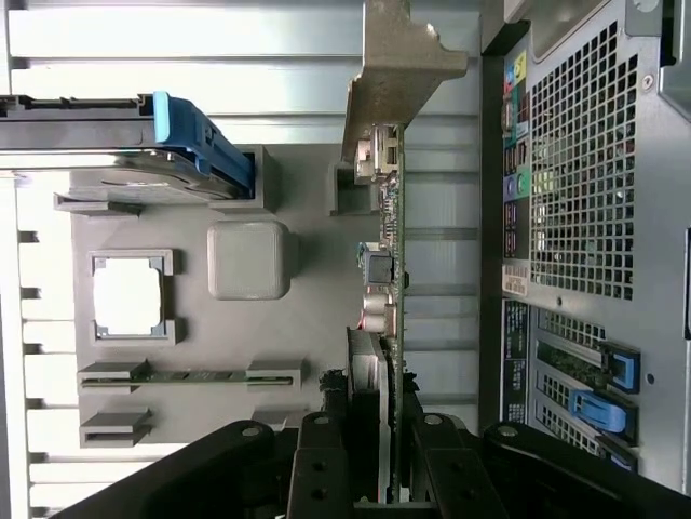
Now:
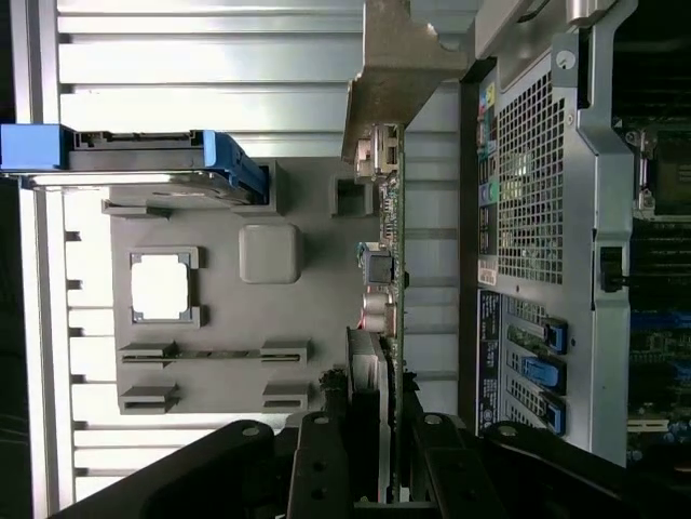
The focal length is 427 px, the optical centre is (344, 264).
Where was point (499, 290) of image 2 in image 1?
[531, 301]
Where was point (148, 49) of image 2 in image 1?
[115, 17]
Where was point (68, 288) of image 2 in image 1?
[23, 297]
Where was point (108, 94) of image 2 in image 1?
[68, 70]
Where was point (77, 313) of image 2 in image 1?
[33, 326]
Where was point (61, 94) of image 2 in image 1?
[12, 69]
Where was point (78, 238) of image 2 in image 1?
[35, 239]
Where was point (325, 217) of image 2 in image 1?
[322, 215]
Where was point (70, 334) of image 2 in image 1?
[25, 351]
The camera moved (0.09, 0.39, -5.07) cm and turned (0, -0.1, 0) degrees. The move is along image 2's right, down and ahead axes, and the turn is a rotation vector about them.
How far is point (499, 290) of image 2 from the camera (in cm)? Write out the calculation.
Same point in image 1: (531, 301)
Lens distortion: small
With the camera's turn undone = (531, 301) rotated by (0, 0.1, 0) degrees = (532, 301)
Disparity in x = 532 − 499 = 33 px
Pixels from centre = 532 − 344 = 188 px
Depth = (focal length × move right − pixels from centre × move ahead) / disparity = (427 × 0.09 − 188 × (-5.07)) / 33 = (38.43 − (-953.16)) / 33 = 991.59 / 33 = 30.0 cm
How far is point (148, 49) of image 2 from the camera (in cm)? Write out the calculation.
Same point in image 1: (115, 17)
Lens distortion: small
With the camera's turn undone = (115, 17) rotated by (0, 0.1, 0) degrees = (116, 17)
Disparity in x = 116 − 148 = -32 px
Pixels from centre = 116 − 344 = -228 px
Depth = (focal length × move right − pixels from centre × move ahead) / disparity = (427 × 0.09 − (-228) × (-5.07)) / (-32) = (38.43 − 1155.96) / (-32) = -1117.53 / (-32) = 34.9 cm
